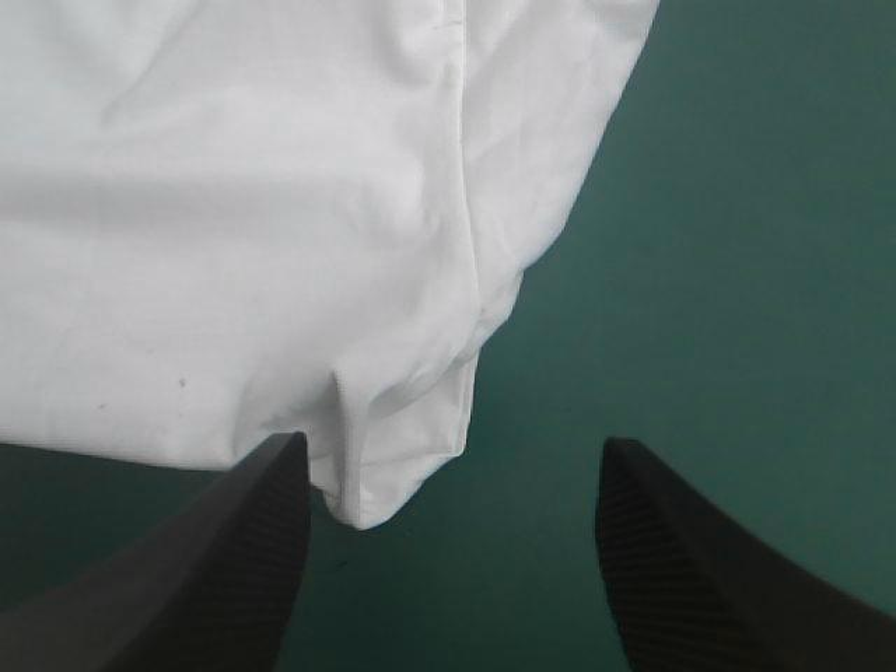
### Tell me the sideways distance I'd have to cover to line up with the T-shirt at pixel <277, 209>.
62 mm left

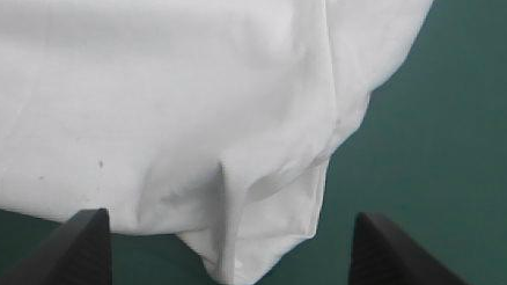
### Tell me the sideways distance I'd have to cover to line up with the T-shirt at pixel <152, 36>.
35 mm left

